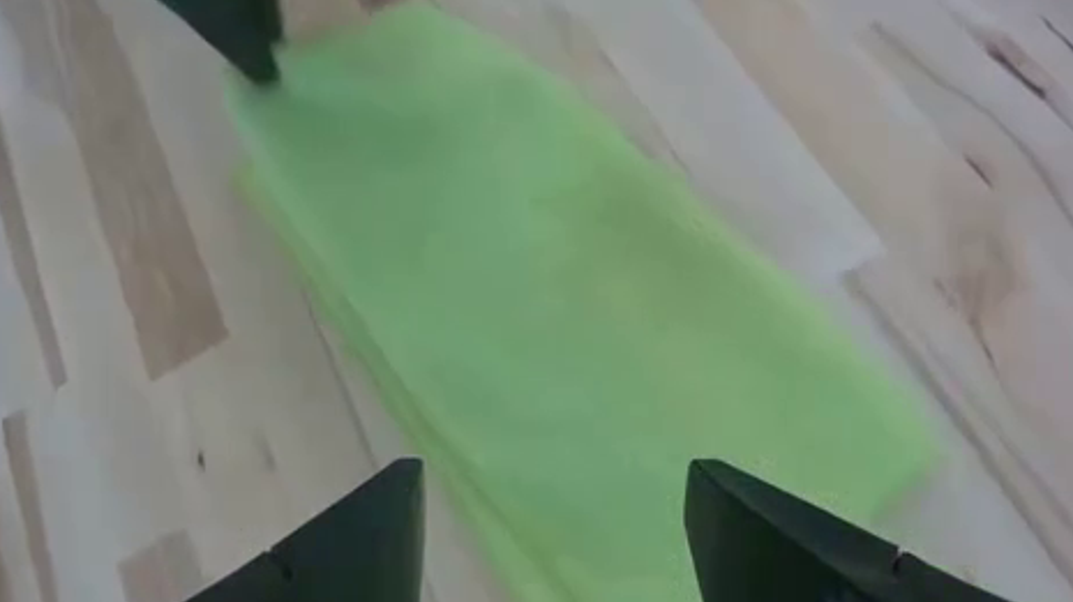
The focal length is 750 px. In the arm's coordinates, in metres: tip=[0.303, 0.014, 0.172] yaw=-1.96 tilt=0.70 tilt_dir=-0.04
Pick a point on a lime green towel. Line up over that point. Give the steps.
Lime green towel: at (591, 349)
Going straight down, the gripper lands at: (651, 545)
Gap right in the picture ≈ -0.020 m
Gap up in the picture ≈ 0.078 m
Picture right, in the arm's axes = (cos(yaw), sin(yaw)) = (cos(-1.96), sin(-1.96)) = (-0.379, -0.925)
Picture up, in the arm's axes = (-sin(yaw), cos(yaw)) = (0.925, -0.379)
Move = gap right × picture right + gap up × picture up = -0.020 × (-0.379, -0.925) + 0.078 × (0.925, -0.379) = (0.080, -0.011) m
New position = tip + move = (0.303, 0.014) + (0.080, -0.011) = (0.383, 0.003) m
Length of the move = √(0.080² + (-0.011)²) = 0.081 m
Lined up to begin with (within 0.02 m)? 0.081 ≥ 0.02, so no
